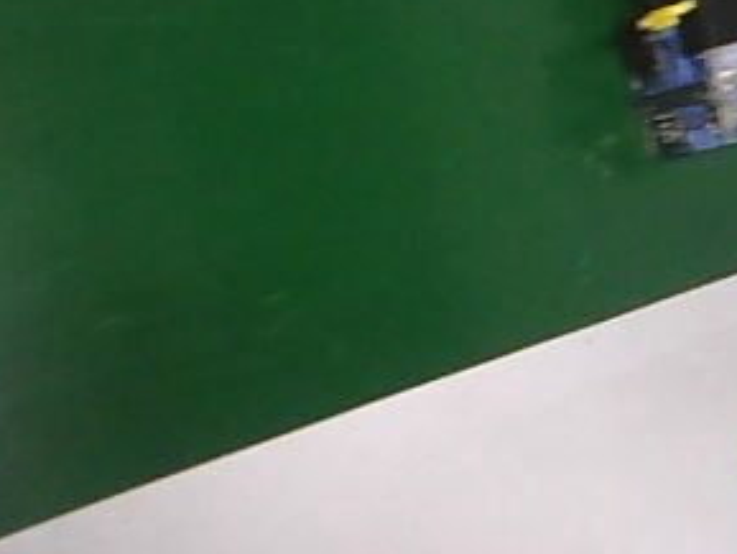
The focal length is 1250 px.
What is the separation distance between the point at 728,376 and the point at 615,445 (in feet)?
0.159

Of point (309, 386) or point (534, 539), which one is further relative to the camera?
point (534, 539)

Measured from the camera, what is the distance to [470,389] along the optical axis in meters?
0.355

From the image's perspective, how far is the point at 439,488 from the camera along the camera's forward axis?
0.347 meters

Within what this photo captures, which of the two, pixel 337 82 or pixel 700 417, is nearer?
pixel 337 82

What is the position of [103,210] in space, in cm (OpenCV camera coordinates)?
(-5.3, -1.3, 24.8)

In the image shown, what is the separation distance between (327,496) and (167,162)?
115 mm

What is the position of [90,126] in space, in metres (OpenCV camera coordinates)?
(-0.056, -0.030, 0.249)

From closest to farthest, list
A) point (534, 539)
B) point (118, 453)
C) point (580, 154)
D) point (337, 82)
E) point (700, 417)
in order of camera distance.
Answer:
point (118, 453)
point (337, 82)
point (580, 154)
point (534, 539)
point (700, 417)

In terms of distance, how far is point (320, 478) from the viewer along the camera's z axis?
1.087 ft

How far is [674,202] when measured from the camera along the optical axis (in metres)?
0.309

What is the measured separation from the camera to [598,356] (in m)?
0.375

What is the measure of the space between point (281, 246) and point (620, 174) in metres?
0.091

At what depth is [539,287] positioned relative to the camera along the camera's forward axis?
29.2 cm

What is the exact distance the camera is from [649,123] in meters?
0.307

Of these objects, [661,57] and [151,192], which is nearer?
[151,192]

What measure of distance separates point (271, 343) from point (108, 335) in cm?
3.4

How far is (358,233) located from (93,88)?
0.212 ft

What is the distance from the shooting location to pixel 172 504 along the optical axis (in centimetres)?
31.2

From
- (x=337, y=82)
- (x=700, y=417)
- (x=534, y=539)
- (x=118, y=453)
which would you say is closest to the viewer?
(x=118, y=453)

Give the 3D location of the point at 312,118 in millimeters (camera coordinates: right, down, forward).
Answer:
(-12, -35, 271)

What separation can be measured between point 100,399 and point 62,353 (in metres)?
0.012

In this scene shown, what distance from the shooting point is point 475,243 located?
28.6 cm
